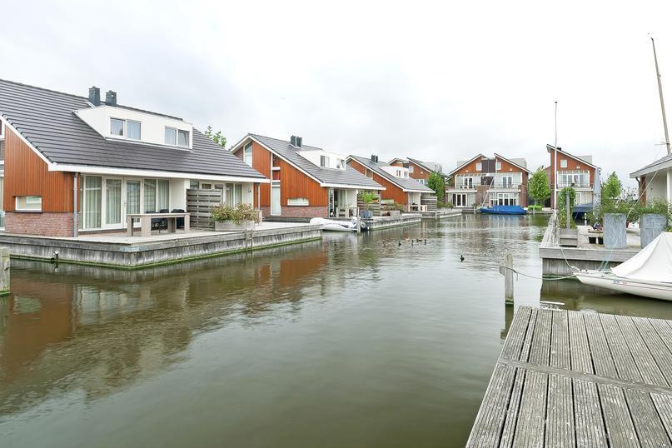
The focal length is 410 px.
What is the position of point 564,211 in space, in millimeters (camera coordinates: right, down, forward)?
(15594, -839, 27036)

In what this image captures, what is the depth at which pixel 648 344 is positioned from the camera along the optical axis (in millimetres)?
5010

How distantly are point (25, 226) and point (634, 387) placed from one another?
19576mm

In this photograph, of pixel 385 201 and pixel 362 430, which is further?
pixel 385 201

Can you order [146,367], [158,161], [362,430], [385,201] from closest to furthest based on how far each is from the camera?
[362,430] < [146,367] < [158,161] < [385,201]

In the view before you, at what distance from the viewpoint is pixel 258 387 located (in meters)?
5.16

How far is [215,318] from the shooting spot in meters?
8.17

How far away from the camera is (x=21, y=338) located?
23.0 ft

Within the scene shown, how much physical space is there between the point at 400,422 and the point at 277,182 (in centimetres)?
2756

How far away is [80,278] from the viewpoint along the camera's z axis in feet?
39.6

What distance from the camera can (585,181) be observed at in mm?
57128

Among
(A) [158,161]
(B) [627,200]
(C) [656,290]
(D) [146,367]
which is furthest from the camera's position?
(A) [158,161]

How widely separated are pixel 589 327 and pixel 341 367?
11.7ft

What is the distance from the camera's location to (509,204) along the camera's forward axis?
5988cm

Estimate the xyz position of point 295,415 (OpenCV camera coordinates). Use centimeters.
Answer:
(-42, 203, 448)

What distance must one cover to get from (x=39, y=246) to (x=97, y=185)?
3.03 metres

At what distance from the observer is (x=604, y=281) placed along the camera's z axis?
8.95m

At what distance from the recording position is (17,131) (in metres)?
15.8

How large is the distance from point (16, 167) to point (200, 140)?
29.7 feet

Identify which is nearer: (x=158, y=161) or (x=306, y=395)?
(x=306, y=395)

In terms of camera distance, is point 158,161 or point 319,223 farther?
point 319,223

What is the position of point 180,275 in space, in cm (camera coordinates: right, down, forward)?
(-456, 149, 1247)

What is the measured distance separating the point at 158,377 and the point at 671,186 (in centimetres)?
1764
